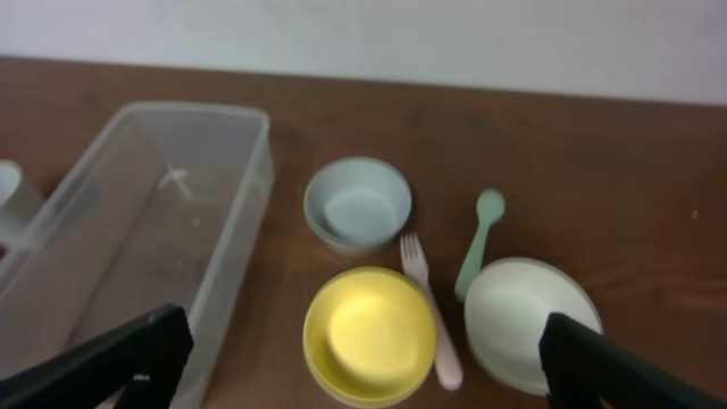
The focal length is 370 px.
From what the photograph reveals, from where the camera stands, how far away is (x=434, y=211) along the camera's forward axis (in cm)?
44.7

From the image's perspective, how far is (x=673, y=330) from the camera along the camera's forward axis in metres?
0.366

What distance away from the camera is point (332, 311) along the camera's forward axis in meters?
0.366

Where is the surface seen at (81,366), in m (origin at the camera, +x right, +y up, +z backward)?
(-0.050, -0.029, -0.065)

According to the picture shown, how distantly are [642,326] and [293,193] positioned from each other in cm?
40.5

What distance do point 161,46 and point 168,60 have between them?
0.098ft

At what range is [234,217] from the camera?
327 millimetres

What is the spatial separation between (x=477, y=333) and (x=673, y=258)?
249mm

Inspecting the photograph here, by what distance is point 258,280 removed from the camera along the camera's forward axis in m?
0.400

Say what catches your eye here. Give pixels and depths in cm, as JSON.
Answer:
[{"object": "white bowl", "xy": [528, 324], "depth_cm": 36.7}, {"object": "yellow bowl", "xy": [369, 334], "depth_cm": 36.4}]

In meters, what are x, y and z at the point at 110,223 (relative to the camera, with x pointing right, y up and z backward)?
(-0.277, -0.023, -0.407)

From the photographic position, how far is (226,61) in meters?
0.614

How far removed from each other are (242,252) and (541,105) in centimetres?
46.7

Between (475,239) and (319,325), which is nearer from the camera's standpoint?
(319,325)

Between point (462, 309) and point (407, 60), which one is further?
point (407, 60)

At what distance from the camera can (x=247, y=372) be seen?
34.9 cm

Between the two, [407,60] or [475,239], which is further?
[407,60]

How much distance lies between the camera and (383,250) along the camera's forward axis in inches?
16.51
